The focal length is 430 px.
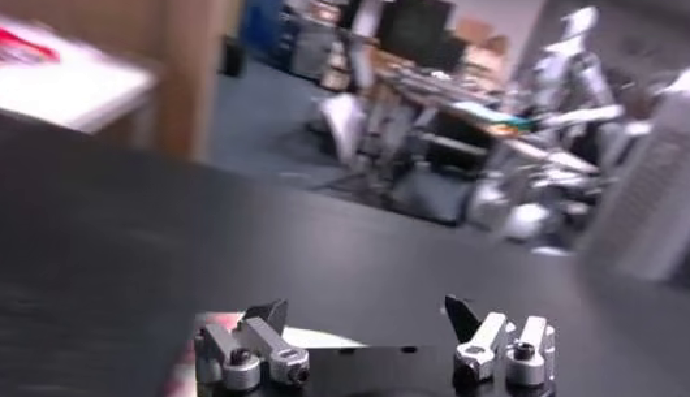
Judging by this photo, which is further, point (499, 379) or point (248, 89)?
point (248, 89)

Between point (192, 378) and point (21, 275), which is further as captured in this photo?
point (21, 275)

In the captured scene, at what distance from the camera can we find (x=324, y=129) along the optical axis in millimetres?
3717

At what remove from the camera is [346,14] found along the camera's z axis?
2.963m

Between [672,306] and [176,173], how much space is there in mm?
775

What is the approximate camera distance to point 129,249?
1.303ft

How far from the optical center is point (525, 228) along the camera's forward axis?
2.815m

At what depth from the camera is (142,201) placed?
47.6 centimetres

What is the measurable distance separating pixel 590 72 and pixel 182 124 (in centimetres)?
239.6

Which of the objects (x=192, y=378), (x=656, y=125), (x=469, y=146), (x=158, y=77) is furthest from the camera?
(x=469, y=146)

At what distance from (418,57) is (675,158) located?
1248 millimetres

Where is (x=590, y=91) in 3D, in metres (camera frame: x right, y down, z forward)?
(1.460, -0.634, 2.512)

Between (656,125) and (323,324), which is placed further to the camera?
(656,125)

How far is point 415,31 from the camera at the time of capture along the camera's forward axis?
7.022 ft

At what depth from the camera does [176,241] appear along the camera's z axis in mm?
430

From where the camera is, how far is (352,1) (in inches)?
115.07

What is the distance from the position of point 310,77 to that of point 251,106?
231.3 cm

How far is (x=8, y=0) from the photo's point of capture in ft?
3.756

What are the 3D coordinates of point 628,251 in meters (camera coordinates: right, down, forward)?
(0.886, 0.167, 1.309)

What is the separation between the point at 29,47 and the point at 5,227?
0.578 meters

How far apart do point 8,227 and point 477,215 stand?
2.795 metres

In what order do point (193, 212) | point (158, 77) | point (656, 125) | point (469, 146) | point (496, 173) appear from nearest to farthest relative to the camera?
point (193, 212)
point (158, 77)
point (656, 125)
point (496, 173)
point (469, 146)

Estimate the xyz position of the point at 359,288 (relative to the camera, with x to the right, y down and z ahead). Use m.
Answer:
(0.016, 0.095, 0.452)
